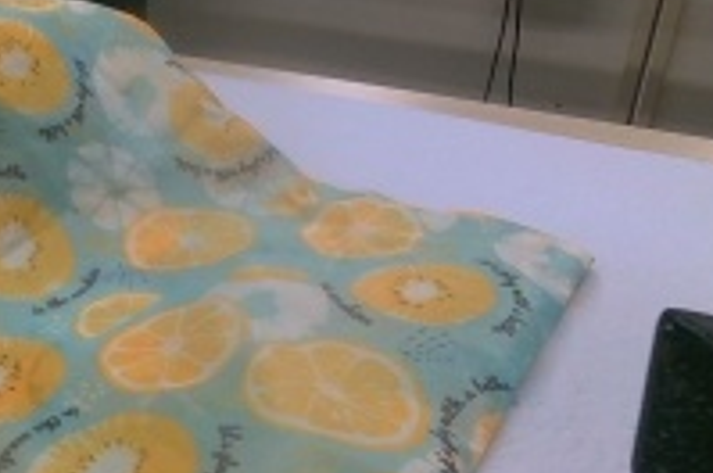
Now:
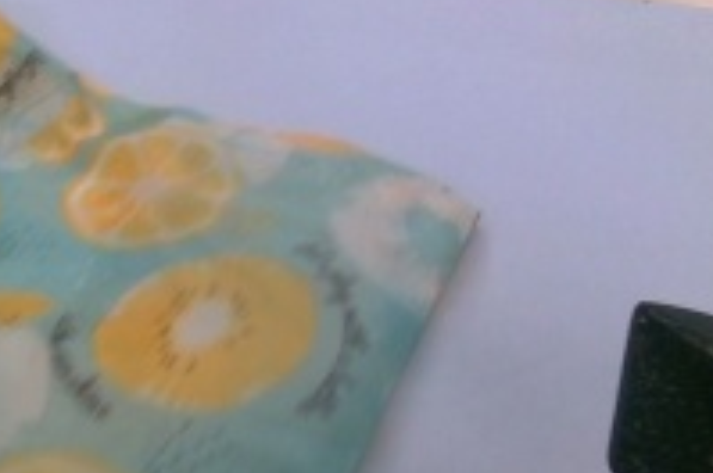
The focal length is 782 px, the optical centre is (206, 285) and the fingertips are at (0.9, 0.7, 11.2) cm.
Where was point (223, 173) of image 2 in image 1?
[413, 225]
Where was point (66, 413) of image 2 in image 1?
[342, 321]
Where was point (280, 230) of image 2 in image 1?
[460, 252]
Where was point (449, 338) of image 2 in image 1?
[579, 321]
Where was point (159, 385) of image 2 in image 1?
[400, 311]
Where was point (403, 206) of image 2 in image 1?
[543, 245]
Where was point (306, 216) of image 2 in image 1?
[477, 246]
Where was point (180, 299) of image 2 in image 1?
[400, 280]
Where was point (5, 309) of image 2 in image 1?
[282, 274]
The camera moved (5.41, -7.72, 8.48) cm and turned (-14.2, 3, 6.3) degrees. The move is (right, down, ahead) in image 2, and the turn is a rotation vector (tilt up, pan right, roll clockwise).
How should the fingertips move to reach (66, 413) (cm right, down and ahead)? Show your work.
In image 1: (342, 321)
Lens distortion: small
With the camera's turn undone = (342, 321) rotated by (14.2, -3, -6.3) degrees = (295, 113)
Parallax in y = 113 - 413 = -300 px
Pixels from centre = 113 - 285 = -172 px
Depth = (focal length * move down - pixels from centre * move ahead) / parallax = (782 * (-7.72) - (-172) * 8.48) / (-300) = (-6037.04 - (-1458.56)) / (-300) = -4578.48 / (-300) = 15.3 cm
Right of the camera = (x - centre x) * depth / focal length = (66 - 206) * 15.3 / 782 = -2.7 cm
Down from the camera = (y - centre y) * depth / focal length = (413 - 285) * 15.3 / 782 = 2.5 cm
From the fingertips = (right, down, depth) - fingertips = (-2.7, 2.5, 15.3) - (0.9, 0.7, 11.2) = (-3.6, 1.8, 4.1) cm
Would closing now pinch that exact spot? no
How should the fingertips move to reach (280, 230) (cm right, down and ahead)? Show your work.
In image 1: (460, 252)
Lens distortion: small
With the camera's turn undone = (460, 252) rotated by (14.2, -3, -6.3) degrees = (410, 27)
Parallax in y = 27 - 230 = -203 px
Pixels from centre = 27 - 285 = -258 px
Depth = (focal length * move down - pixels from centre * move ahead) / parallax = (782 * (-7.72) - (-258) * 8.48) / (-203) = (-6037.04 - (-2187.84)) / (-203) = -3849.2 / (-203) = 19.0 cm
Right of the camera = (x - centre x) * depth / focal length = (280 - 206) * 19.0 / 782 = 1.8 cm
Down from the camera = (y - centre y) * depth / focal length = (230 - 285) * 19.0 / 782 = -1.3 cm
From the fingertips = (right, down, depth) - fingertips = (1.8, -1.3, 19.0) - (0.9, 0.7, 11.2) = (0.9, -2.0, 7.8) cm
Would closing now pinch that exact spot? no
